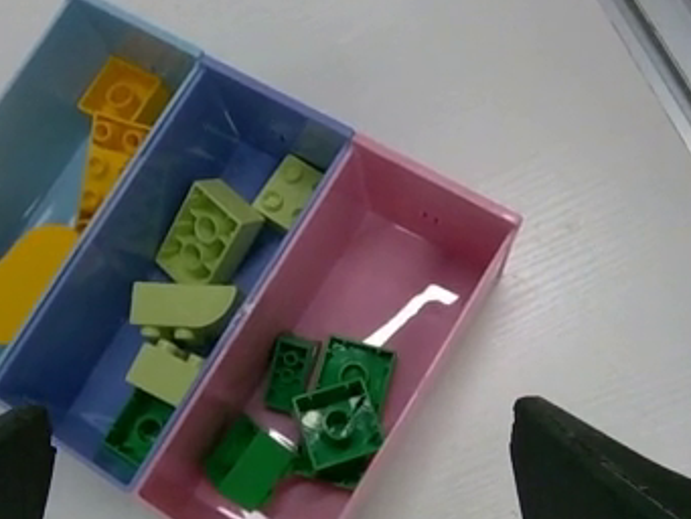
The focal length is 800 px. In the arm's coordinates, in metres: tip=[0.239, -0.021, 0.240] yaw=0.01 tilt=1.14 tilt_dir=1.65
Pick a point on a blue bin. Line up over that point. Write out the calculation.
Blue bin: pixel (17, 177)
Going straight down, the gripper lands at: (364, 474)
Error right in the image ~ -0.165 m
Error up in the image ~ 0.145 m
Image right, in the arm's axes = (cos(yaw), sin(yaw)) = (cos(0.01), sin(0.01)) = (1.000, 0.010)
Image up, in the arm's axes = (-sin(yaw), cos(yaw)) = (-0.010, 1.000)
Move = error right * image right + error up * image up = -0.165 * (1.000, 0.010) + 0.145 * (-0.010, 1.000) = (-0.166, 0.143) m
Target = tip + move = (0.239, -0.021) + (-0.166, 0.143) = (0.073, 0.122) m
Length of the move = sqrt((-0.166)**2 + 0.143**2) = 0.219 m
Lined up to begin with (within 0.02 m)? 0.219 >= 0.02, so no
